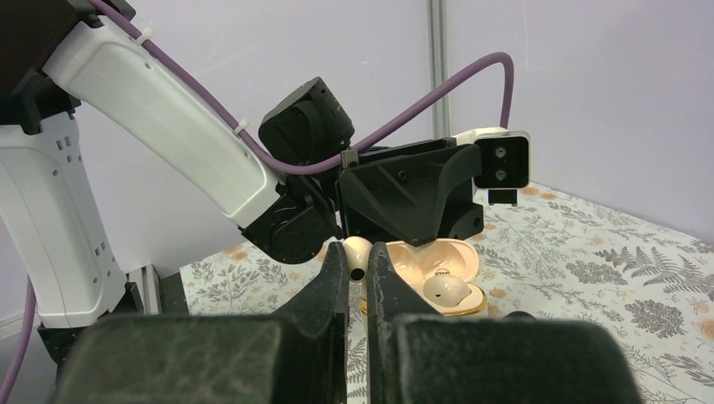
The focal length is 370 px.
Q: How far is the spot at pixel [607, 271] from me, looking through this camera?
A: 0.514m
Q: Say which is nearer to the lens: the spot at pixel [396, 126] or the spot at pixel [349, 264].
A: The spot at pixel [349, 264]
Q: Kindly provide the distance between the spot at pixel [38, 138] and the spot at pixel [82, 57].
A: 0.084m
Q: Distance of the spot at pixel [477, 168] from camera < 0.12m? Reply YES or NO.
A: NO
Q: depth check: the spot at pixel [82, 57] vs the spot at pixel [113, 156], which is farther
A: The spot at pixel [113, 156]
Q: What's the depth to the spot at pixel [38, 138]?
A: 0.275m
